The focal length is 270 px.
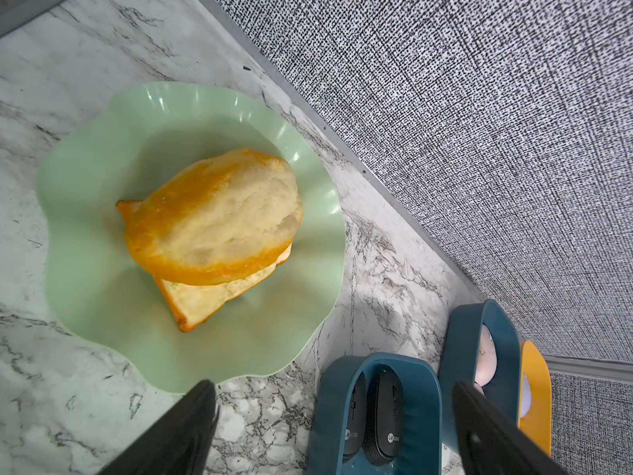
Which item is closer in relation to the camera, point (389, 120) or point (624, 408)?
point (389, 120)

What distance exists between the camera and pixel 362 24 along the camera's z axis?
11.87 inches

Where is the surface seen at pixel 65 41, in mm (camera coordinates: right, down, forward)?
(-202, -148, 227)

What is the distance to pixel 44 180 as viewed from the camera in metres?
0.160

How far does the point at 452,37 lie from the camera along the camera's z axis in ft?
0.914

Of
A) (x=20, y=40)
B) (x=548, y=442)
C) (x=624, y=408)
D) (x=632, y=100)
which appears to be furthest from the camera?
(x=624, y=408)

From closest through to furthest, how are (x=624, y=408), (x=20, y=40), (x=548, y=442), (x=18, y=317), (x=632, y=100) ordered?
1. (x=18, y=317)
2. (x=20, y=40)
3. (x=632, y=100)
4. (x=548, y=442)
5. (x=624, y=408)

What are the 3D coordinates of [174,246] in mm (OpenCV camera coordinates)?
(-93, 6, 179)

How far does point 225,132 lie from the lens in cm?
24.2

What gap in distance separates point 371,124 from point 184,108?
0.259m

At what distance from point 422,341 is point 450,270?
0.515 ft

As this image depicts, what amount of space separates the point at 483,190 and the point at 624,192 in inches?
6.25

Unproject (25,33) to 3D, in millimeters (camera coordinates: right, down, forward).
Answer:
(-219, -145, 215)

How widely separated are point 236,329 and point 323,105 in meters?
0.306

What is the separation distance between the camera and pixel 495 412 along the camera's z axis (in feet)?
0.238

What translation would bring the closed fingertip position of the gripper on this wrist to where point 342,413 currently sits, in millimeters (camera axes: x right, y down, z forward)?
(20, 98, 144)

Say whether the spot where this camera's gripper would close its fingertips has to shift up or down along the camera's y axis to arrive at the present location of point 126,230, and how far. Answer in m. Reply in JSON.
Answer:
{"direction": "up", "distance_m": 0.056}

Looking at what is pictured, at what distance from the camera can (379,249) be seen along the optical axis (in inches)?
15.64

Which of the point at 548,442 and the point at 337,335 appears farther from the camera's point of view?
the point at 548,442

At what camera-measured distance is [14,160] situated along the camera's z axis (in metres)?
0.197

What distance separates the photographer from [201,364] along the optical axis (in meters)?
0.196

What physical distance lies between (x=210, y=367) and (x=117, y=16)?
0.981ft

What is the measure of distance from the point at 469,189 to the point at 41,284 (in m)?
0.495

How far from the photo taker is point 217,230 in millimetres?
186

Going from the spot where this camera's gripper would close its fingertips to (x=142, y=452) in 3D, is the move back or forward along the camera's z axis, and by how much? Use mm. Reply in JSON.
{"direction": "back", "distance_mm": 29}

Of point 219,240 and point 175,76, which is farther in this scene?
point 175,76

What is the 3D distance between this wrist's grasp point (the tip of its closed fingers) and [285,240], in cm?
13.7
